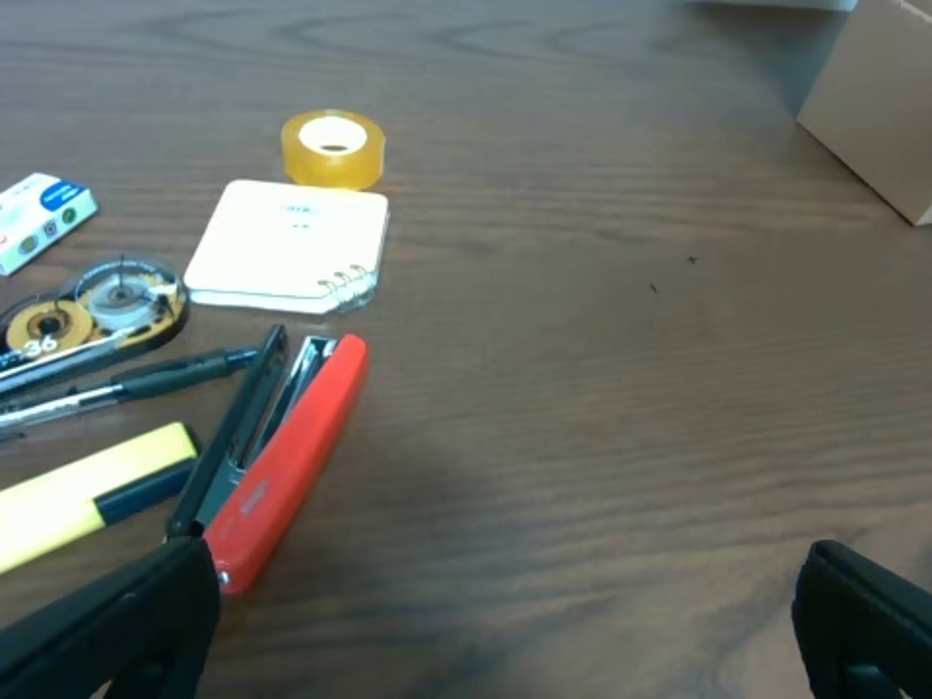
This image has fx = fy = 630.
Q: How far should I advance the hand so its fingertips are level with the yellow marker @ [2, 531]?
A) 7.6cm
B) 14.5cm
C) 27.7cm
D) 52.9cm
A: A
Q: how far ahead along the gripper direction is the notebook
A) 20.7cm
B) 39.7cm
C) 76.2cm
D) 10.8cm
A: A
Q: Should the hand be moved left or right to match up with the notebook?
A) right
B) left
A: B
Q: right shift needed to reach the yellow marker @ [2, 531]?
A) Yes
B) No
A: B
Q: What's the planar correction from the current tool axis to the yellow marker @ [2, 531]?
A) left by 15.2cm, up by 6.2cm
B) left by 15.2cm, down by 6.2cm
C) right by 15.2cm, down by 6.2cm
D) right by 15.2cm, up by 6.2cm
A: B
